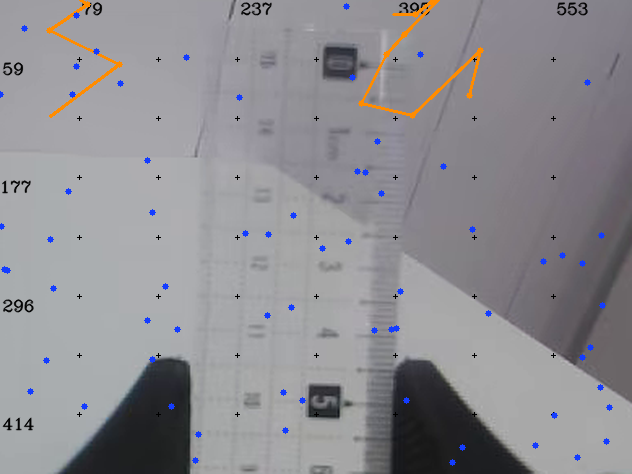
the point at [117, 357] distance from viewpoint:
511 mm
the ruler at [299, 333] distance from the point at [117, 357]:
418 mm
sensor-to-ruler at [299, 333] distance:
117 mm
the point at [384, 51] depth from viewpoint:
115 mm
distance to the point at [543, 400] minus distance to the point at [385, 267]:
500 mm
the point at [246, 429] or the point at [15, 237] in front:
the point at [246, 429]
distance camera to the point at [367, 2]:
966 mm
